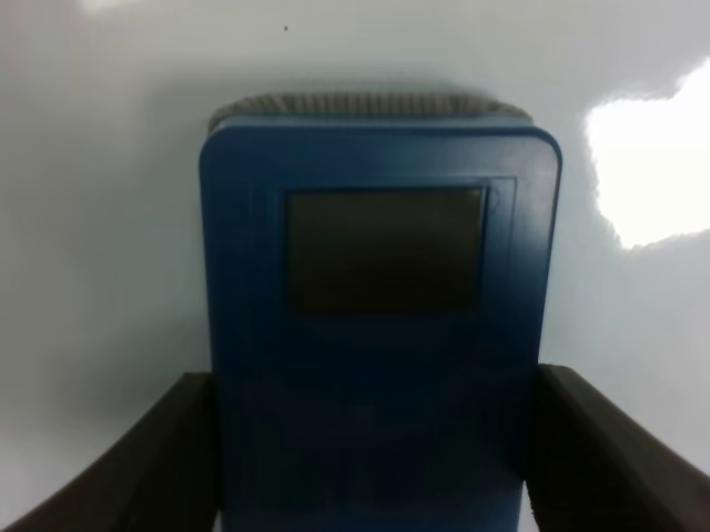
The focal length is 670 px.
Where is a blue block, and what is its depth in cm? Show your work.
Pixel: (378, 277)
Edges: (211, 323), (540, 323)
Size in pixels = 540 - 211 = 329 px
Real size ≈ 5.2 cm
Distance = focal length × real size / size in pixels = 670 × 5.2 / 329 = 10.6 cm
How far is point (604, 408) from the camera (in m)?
0.10
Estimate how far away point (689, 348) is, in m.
0.13
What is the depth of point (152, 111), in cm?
11.7
